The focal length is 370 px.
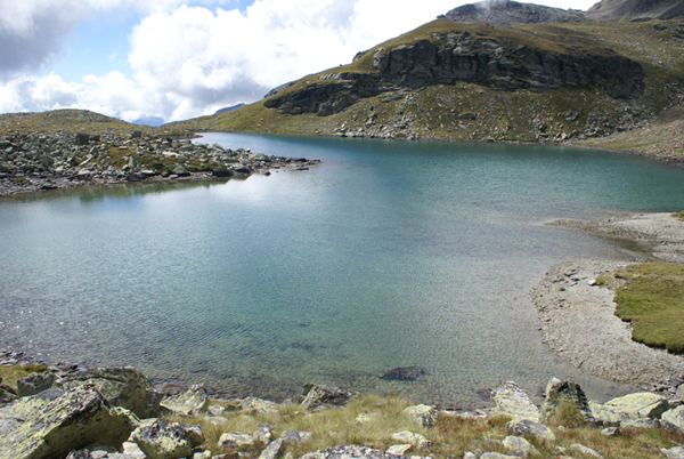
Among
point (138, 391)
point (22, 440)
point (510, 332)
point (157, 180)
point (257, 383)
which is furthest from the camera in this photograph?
point (157, 180)

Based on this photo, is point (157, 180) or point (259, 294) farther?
point (157, 180)

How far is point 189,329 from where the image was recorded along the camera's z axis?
2350 centimetres

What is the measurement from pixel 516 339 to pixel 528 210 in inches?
1358

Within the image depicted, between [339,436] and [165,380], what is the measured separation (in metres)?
11.2

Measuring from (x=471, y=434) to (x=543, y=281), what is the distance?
21069mm

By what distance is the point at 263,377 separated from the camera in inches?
765

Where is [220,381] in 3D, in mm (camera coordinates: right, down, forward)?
(-6159, 7721, 18984)

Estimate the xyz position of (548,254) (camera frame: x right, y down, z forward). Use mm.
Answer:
(19663, 2329, 35562)

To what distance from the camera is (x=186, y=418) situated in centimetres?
1410

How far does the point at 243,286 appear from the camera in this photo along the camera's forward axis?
29.2 meters

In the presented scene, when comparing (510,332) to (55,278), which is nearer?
(510,332)

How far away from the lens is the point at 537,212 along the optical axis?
50.7 meters

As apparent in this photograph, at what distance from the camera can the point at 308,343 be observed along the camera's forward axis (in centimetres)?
2223

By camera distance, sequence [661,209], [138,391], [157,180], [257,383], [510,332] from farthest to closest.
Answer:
[157,180] > [661,209] > [510,332] > [257,383] > [138,391]

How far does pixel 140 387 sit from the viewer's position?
13602 millimetres

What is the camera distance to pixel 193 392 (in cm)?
1627

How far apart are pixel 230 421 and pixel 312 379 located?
20.1ft

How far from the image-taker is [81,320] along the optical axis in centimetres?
2423

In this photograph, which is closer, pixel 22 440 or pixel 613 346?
pixel 22 440

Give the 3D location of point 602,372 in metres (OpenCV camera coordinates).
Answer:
(13.64, 7.49, 19.59)

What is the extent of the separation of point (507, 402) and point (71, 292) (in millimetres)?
29723

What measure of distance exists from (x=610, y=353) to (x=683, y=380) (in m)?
3.10
